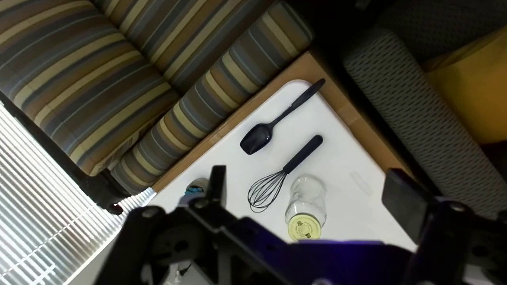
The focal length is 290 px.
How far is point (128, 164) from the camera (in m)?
0.938
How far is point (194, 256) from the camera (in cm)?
11.5
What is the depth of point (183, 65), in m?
1.002
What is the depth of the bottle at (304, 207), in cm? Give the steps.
Actual size: about 8.4 cm
Edge pixels: (287, 207), (325, 207)
Size in pixels = 325 - 287 = 38 px
Depth = focal length * actual size / size in pixels = 290 * 8.4 / 38 = 64.1 cm
